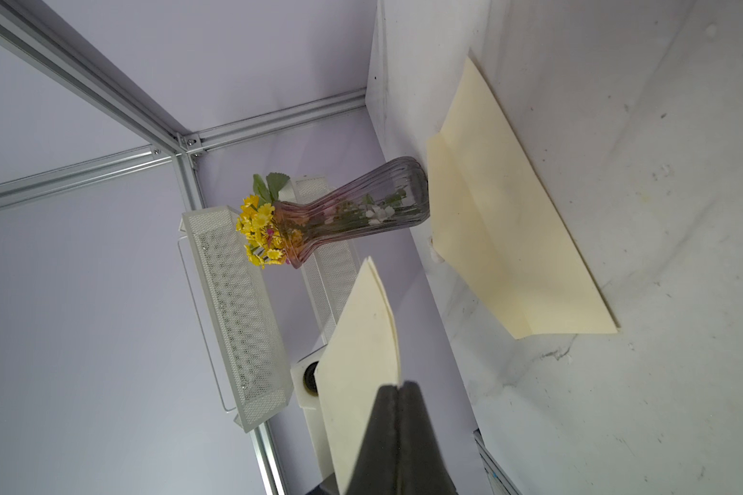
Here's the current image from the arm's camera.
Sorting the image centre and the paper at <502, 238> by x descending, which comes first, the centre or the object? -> the object
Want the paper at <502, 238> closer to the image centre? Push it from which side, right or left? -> right
